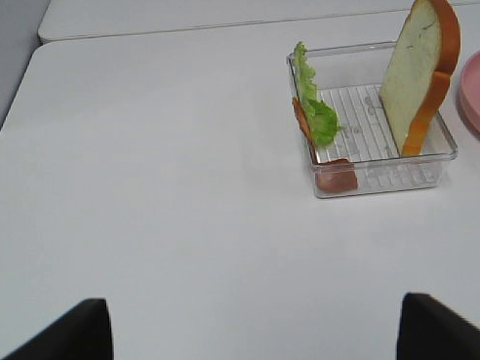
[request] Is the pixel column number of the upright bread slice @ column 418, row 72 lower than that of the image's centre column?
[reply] no
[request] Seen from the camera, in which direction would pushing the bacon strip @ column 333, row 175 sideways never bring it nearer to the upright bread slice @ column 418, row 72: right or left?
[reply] left
